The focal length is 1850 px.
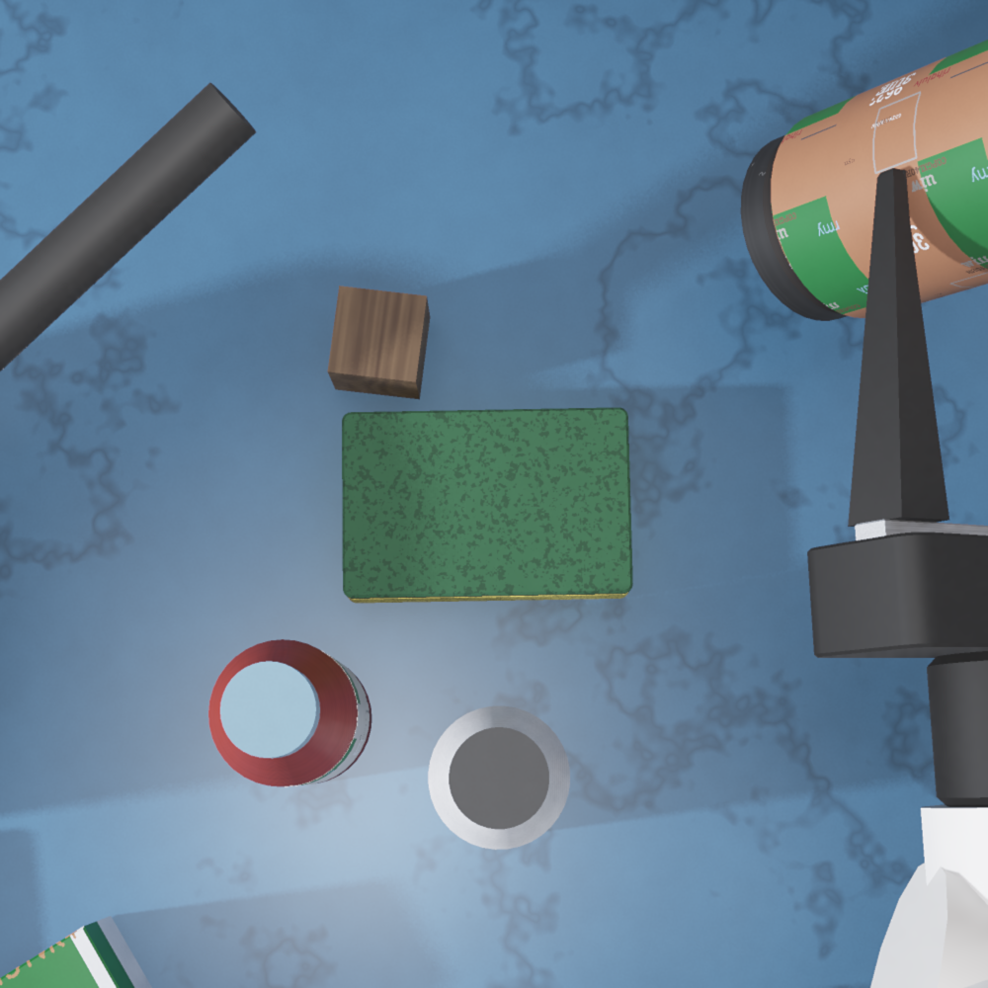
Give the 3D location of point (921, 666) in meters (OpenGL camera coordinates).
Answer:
(0.161, -0.065, -0.697)

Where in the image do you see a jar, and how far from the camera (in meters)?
[836, 189], 0.602 meters

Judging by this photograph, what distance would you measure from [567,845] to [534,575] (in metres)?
0.102

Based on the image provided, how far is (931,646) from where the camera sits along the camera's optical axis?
52.5cm

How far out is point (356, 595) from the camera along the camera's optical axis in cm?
67.6

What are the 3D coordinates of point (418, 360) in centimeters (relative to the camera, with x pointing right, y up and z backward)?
(-2.8, 4.9, -68.2)

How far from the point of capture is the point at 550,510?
680 millimetres

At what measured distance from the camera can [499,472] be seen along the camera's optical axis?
683 mm

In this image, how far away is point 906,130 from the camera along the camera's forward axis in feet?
1.899

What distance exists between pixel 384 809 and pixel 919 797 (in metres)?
0.199

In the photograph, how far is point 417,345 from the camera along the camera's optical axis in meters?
0.683

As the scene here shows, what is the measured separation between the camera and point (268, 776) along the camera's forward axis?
605 millimetres

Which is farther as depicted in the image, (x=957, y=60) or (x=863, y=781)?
(x=863, y=781)

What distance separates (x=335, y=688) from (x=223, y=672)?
0.039 meters

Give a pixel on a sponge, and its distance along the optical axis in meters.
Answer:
(486, 505), 0.681 meters

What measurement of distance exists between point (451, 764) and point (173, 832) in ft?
0.598

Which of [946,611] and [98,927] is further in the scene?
[98,927]

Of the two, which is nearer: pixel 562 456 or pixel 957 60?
pixel 957 60

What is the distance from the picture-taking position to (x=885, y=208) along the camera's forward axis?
57.3 cm
